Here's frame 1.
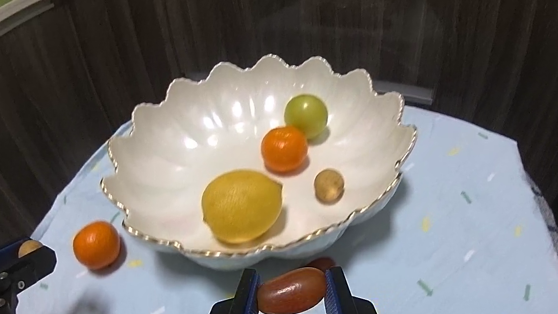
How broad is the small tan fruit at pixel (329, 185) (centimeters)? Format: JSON {"estimate_cm": 2.5}
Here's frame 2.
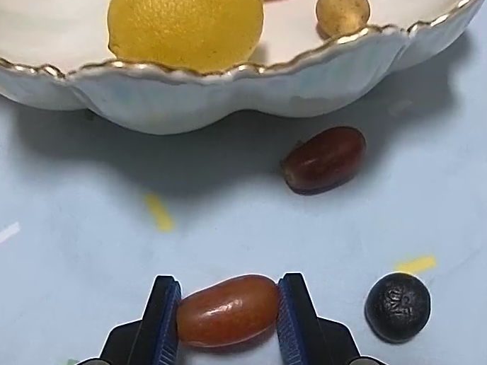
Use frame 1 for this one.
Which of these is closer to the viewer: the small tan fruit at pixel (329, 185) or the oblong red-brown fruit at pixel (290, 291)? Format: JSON {"estimate": "oblong red-brown fruit"}
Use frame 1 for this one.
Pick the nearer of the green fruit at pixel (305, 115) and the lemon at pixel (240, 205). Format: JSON {"estimate": "lemon"}
